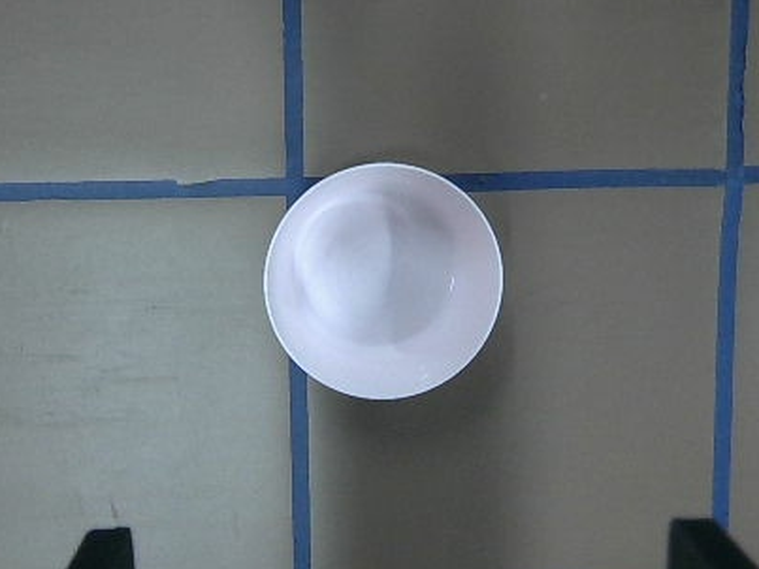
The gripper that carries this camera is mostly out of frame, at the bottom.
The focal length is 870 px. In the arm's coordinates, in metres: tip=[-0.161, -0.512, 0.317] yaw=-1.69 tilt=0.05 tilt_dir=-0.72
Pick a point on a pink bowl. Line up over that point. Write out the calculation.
Pink bowl: pixel (383, 279)
Going straight down, the gripper lands at: (337, 294)
Error right in the picture ≈ 0.026 m
Error up in the picture ≈ 0.007 m
Picture right, in the arm's axes = (cos(yaw), sin(yaw)) = (cos(-1.69), sin(-1.69)) = (-0.119, -0.993)
Picture up, in the arm's axes = (-sin(yaw), cos(yaw)) = (0.993, -0.119)
Move = error right * picture right + error up * picture up = 0.026 * (-0.119, -0.993) + 0.007 * (0.993, -0.119) = (0.004, -0.027) m
Goal = tip + move = (-0.161, -0.512) + (0.004, -0.027) = (-0.157, -0.539) m
Length of the move = sqrt(0.004^2 + (-0.027)^2) = 0.027 m
Lined up before moving (within 0.02 m)? 0.027 >= 0.02, so no
